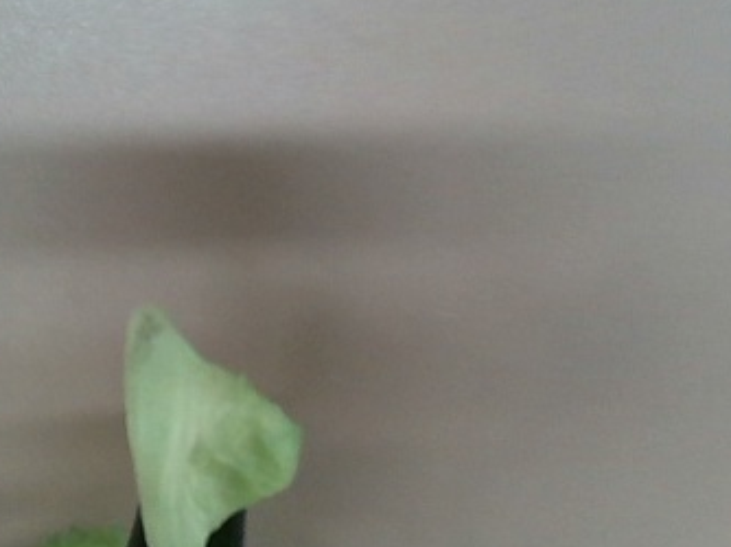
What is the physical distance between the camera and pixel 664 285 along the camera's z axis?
0.821 ft

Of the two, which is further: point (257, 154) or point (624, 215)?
point (624, 215)

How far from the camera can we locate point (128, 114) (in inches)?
8.22

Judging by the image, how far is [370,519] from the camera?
0.251 m

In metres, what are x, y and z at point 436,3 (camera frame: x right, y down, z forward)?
(0.018, -0.069, 0.218)

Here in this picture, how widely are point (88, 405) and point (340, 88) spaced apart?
4.27 inches

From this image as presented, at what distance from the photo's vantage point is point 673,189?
0.244 meters

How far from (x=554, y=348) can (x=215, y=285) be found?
9.8 centimetres

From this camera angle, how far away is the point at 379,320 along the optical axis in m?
0.236

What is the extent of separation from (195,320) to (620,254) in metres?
0.119

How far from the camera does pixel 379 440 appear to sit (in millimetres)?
245

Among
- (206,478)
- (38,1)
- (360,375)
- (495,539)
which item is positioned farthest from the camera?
(495,539)

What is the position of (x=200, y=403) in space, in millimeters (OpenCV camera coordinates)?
(-31, 24, 156)

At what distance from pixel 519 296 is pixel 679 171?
0.055 meters

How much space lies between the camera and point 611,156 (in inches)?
9.35

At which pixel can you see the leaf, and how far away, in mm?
(202, 445), 157 mm

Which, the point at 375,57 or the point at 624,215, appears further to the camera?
the point at 624,215

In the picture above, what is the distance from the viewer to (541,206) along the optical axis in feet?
0.778
